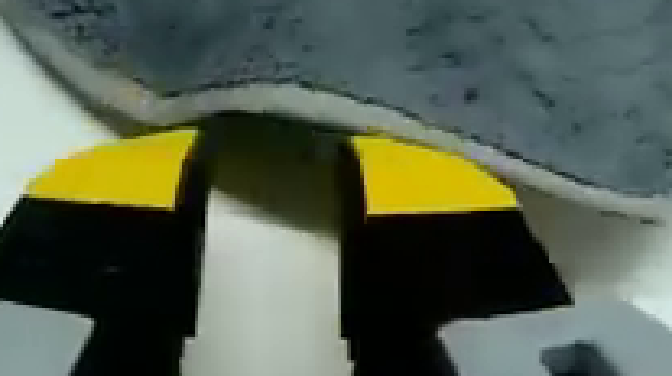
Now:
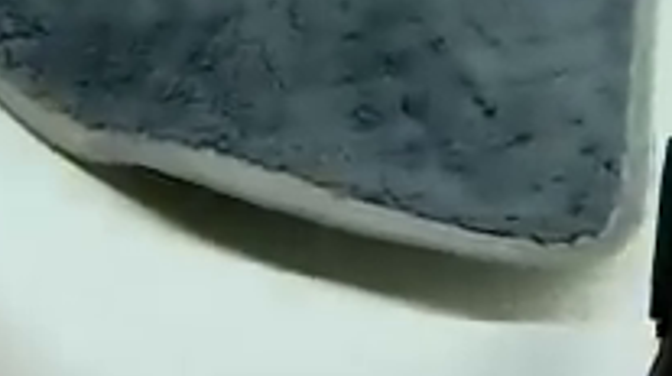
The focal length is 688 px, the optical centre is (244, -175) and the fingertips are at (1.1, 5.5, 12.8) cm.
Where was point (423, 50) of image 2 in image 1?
[483, 45]
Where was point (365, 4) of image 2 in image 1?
[425, 3]
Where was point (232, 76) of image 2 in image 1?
[299, 62]
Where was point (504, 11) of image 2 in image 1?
[559, 11]
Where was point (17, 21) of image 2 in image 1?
out of view
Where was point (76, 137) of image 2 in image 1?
[146, 105]
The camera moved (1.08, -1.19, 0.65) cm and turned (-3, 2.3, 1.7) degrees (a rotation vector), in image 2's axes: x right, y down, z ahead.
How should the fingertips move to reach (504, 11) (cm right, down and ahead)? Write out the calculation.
Same point in image 1: (559, 11)
Lens distortion: large, but it has little effect on this depth
Corrected for the turn = (559, 11) rotated by (3, -2.3, -1.7) degrees = (527, -39)
Disparity in y = -39 - 11 = -50 px
Pixels from centre = -39 - (-175) = 136 px
Depth = (focal length × move down - pixels from centre × move ahead) / disparity = (688 × (-1.19) - 136 × 0.65) / (-50) = (-818.72 - 88.4) / (-50) = -907.12 / (-50) = 18.1 cm
Right of the camera ≈ 7.4 cm
Down from the camera ≈ 5.3 cm
Offset = (right, down, depth) - fingertips = (7.4, 5.3, 18.1) - (1.1, 5.5, 12.8) = (6.3, -0.2, 5.3) cm
Between the fingers? no
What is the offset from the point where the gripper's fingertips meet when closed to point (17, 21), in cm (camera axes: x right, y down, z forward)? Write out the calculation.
Same point in image 1: out of view, so can't triangulate
Depth ≈ 16.5 cm
Right of the camera ≈ -5.8 cm
Down from the camera ≈ 5.0 cm
Offset = (right, down, depth) - fingertips = (-5.8, 5.0, 16.5) - (1.1, 5.5, 12.8) = (-6.9, -0.5, 3.7) cm
Between the fingers? no
